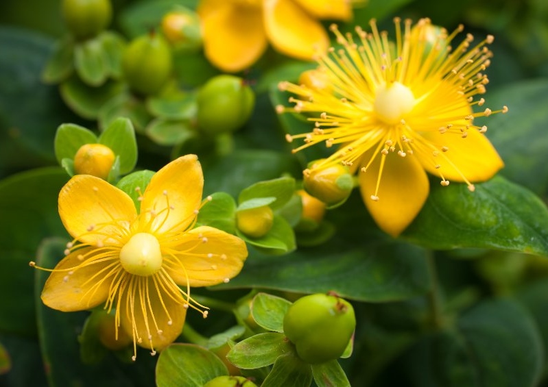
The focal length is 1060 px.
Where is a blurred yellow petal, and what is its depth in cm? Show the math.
Position in the image: (394, 191)
Edge pixels: (392, 235), (397, 155)
Span in the image = √((397 − 392)² + (235 − 155)²) = 80 px
Physical span ≈ 1.2 cm
Distance = focal length × physical span ÷ span in the image = 1060 × 1.2 ÷ 80 = 15.9 cm
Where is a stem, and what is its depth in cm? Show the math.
Position in the image: (434, 293)
Edge pixels: (430, 251), (437, 328)
Span in the image = √((437 − 430)² + (328 − 251)²) = 77 px
Physical span ≈ 1.3 cm
Distance = focal length × physical span ÷ span in the image = 1060 × 1.3 ÷ 77 = 17.9 cm
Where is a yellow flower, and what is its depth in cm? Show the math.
Position in the image: (400, 115)
Edge pixels: (319, 53), (480, 181)
Span in the image = √((480 − 319)² + (181 − 53)²) = 206 px
Physical span ≈ 3.0 cm
Distance = focal length × physical span ÷ span in the image = 1060 × 3.0 ÷ 206 = 15.4 cm
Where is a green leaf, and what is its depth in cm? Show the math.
Position in the image: (341, 272)
Edge pixels: (219, 286), (427, 272)
Span in the image = √((427 − 219)² + (286 − 272)²) = 208 px
Physical span ≈ 3.1 cm
Distance = focal length × physical span ÷ span in the image = 1060 × 3.1 ÷ 208 = 15.8 cm
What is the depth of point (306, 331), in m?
0.131
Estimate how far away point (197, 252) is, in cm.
14.2
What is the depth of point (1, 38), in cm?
19.5
